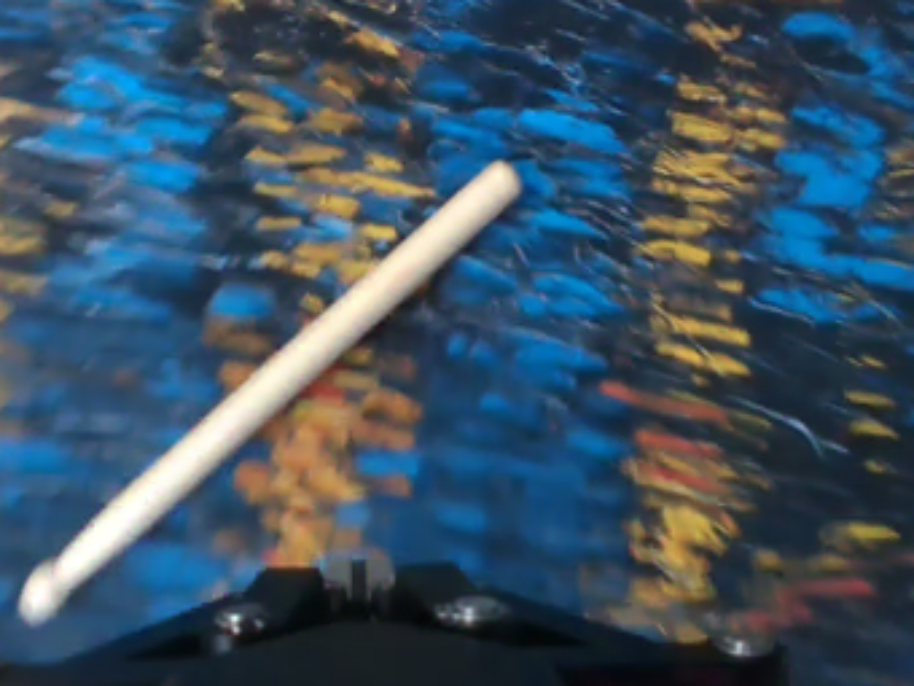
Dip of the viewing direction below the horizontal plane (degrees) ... 80
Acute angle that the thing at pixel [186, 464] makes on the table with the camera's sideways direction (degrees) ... 42
